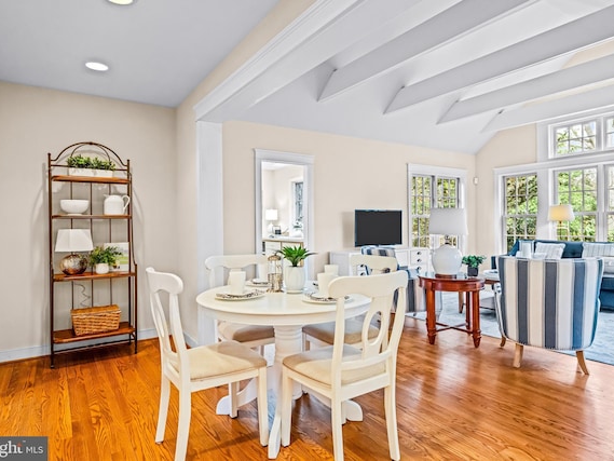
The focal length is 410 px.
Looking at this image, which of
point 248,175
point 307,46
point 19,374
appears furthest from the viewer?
point 248,175

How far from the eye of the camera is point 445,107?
19.9 feet

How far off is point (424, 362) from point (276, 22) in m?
2.81

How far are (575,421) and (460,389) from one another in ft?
2.33

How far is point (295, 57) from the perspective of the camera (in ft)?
7.78

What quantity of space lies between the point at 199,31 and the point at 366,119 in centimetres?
320

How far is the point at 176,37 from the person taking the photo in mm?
2860

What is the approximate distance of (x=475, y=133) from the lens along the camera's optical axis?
6.99 metres

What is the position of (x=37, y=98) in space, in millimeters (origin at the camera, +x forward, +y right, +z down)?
(3797, -2449, -1196)

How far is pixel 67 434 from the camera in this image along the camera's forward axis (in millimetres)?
2371

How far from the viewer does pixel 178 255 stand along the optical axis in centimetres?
435

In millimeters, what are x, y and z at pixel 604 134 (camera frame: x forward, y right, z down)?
(6174, 4578, -1476)

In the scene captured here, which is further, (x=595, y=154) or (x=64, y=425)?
(x=595, y=154)

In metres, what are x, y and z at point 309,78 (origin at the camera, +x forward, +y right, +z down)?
(4.58, 0.03, -1.70)

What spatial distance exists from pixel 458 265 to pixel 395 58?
6.89ft

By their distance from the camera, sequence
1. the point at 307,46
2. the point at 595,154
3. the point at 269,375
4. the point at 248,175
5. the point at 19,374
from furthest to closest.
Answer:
the point at 595,154 → the point at 248,175 → the point at 19,374 → the point at 269,375 → the point at 307,46

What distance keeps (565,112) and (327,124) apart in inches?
139

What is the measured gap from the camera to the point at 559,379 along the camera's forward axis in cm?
304

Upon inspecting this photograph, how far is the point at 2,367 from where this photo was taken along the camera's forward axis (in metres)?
3.56

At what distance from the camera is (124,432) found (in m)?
2.38

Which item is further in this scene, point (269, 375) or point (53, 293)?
point (53, 293)

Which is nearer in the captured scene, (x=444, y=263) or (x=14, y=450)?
(x=14, y=450)

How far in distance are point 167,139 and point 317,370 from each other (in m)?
3.28
